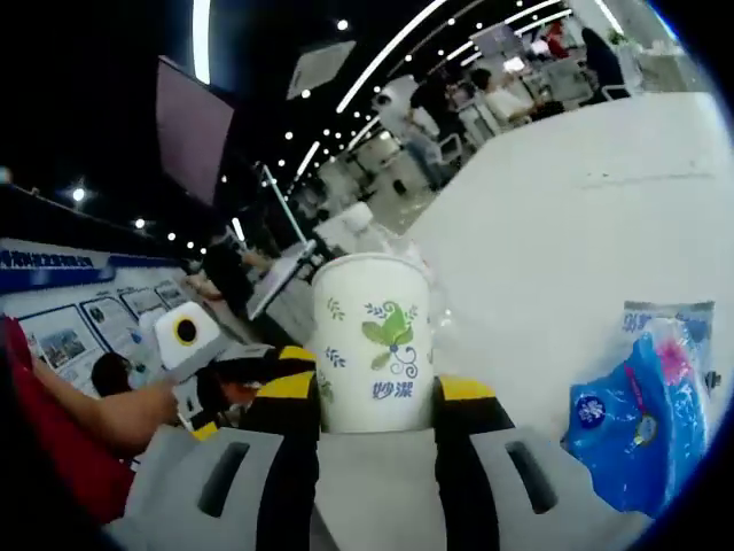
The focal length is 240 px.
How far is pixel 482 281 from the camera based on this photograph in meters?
0.309

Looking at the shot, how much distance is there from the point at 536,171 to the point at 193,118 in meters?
0.868

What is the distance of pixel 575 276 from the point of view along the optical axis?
19.6 centimetres

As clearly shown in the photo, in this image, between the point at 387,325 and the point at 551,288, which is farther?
the point at 551,288

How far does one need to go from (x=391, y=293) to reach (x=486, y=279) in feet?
0.824

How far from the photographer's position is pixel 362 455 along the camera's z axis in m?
0.210

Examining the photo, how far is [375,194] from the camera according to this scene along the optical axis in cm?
493.6

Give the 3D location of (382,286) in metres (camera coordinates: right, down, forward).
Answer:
(0.004, 0.007, 0.102)

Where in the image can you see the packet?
(631, 413)

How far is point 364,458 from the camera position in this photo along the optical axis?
0.672ft

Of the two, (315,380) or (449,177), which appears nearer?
(315,380)

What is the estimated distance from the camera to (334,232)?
2067 mm

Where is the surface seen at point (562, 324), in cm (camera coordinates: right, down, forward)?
(18.0, 5.1, 17.5)

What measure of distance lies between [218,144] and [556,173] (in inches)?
31.82

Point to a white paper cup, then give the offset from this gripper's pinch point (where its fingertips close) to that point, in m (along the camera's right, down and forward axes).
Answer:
(373, 339), offset (-0.011, -0.028, -0.033)

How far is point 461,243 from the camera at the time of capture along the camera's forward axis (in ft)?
1.380

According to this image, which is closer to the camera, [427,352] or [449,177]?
[427,352]

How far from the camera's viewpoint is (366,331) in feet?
0.315

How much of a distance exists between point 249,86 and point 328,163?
278.2cm
